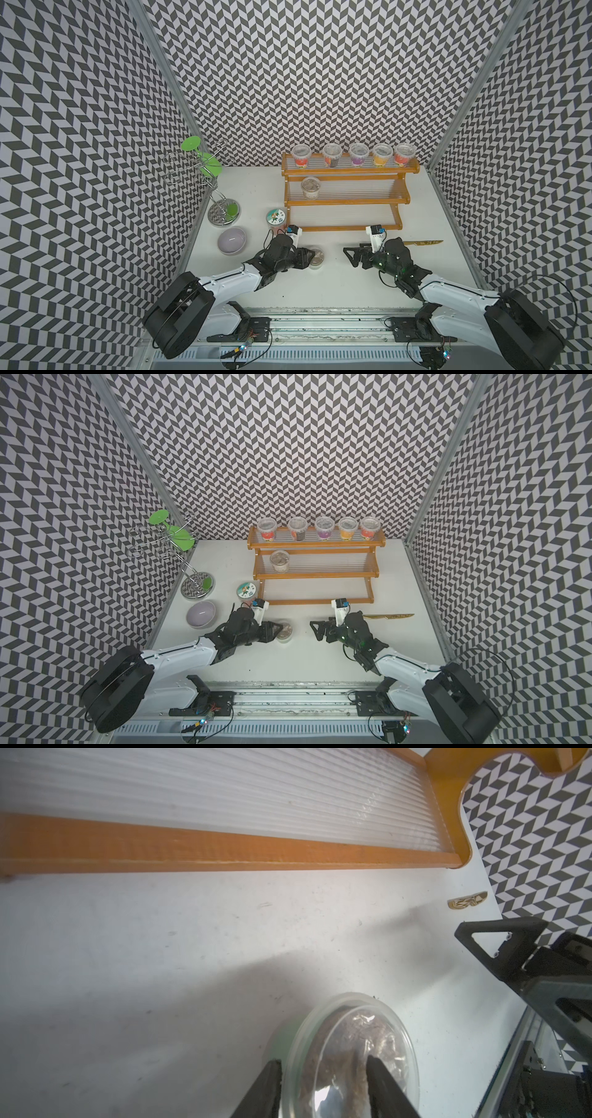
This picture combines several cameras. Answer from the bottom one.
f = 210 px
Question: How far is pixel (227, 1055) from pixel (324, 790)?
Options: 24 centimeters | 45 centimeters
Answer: 24 centimeters

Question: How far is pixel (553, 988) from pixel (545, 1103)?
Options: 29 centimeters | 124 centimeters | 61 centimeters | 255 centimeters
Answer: 29 centimeters

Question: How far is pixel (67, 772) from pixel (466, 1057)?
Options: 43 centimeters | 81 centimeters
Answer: 43 centimeters

